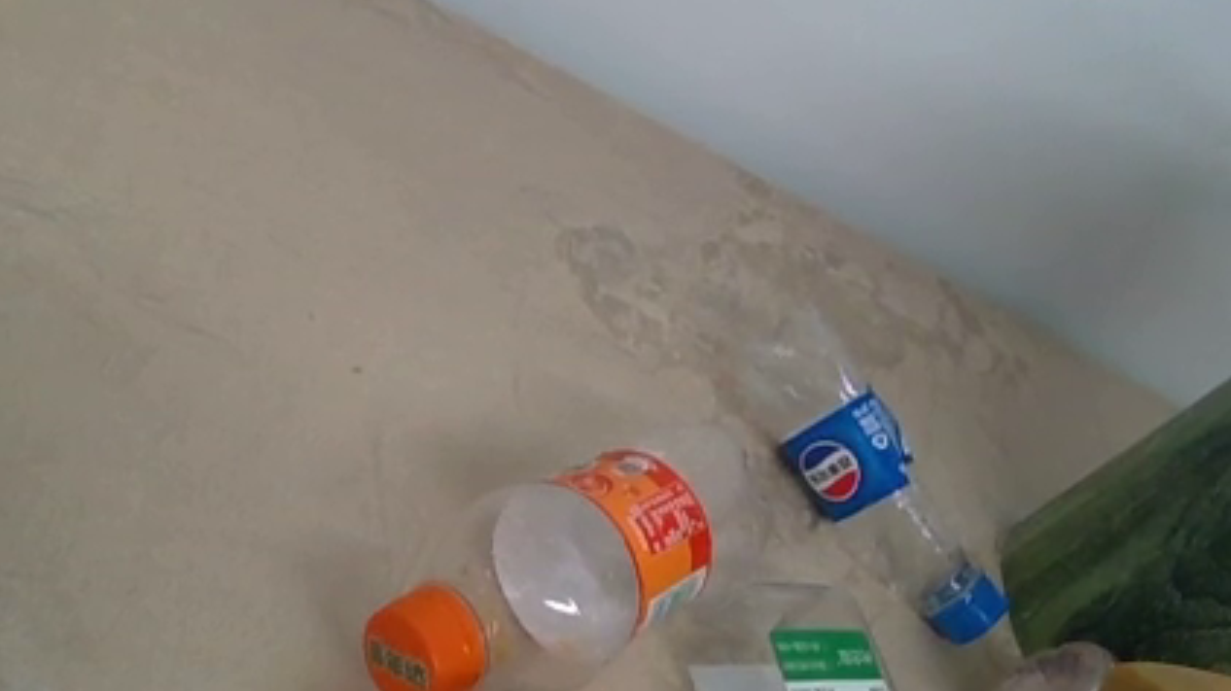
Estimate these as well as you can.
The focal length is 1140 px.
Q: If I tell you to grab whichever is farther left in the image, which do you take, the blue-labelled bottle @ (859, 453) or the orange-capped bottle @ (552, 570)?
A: the orange-capped bottle
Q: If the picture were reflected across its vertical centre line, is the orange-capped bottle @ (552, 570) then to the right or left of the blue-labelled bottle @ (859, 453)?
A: right
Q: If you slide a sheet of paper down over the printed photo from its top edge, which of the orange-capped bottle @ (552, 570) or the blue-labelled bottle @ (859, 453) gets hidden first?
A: the blue-labelled bottle
